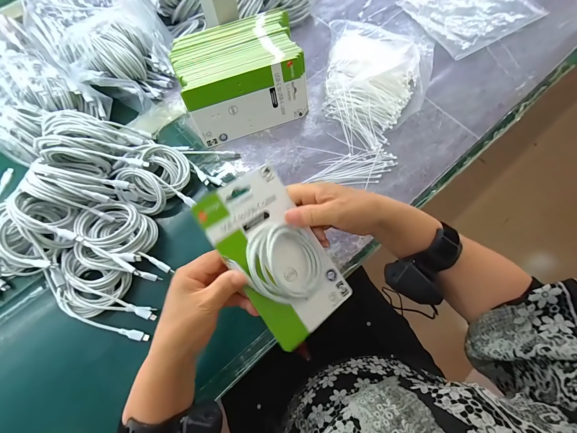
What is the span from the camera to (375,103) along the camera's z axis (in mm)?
461

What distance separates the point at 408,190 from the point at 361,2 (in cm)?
42.7

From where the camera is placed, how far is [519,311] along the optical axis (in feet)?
0.922

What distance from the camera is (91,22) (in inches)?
17.67

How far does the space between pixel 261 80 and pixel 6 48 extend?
452mm

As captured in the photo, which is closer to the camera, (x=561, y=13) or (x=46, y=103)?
(x=46, y=103)

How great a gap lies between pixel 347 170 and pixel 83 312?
43.6 cm

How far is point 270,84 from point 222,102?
80 mm

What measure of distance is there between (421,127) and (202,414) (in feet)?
1.661

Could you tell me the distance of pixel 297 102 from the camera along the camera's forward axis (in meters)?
0.458

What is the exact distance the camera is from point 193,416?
25.2 centimetres

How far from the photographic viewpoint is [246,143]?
0.470 m

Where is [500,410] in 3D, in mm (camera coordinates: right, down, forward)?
(162, 148, 206)

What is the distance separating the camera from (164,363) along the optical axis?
0.838 ft

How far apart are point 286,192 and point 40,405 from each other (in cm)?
46.3

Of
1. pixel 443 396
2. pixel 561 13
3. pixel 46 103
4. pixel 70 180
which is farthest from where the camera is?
pixel 561 13

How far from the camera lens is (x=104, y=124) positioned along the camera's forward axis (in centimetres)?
41.7

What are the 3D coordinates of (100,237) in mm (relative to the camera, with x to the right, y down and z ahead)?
(-264, 30, 379)

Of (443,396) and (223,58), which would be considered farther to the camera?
(223,58)

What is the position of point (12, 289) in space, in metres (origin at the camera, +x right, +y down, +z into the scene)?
(-0.418, 0.110, 0.408)

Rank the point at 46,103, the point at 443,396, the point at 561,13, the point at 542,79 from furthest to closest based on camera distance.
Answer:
the point at 561,13 > the point at 542,79 > the point at 46,103 > the point at 443,396

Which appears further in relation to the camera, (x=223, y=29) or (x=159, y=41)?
(x=159, y=41)

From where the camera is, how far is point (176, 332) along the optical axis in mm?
258
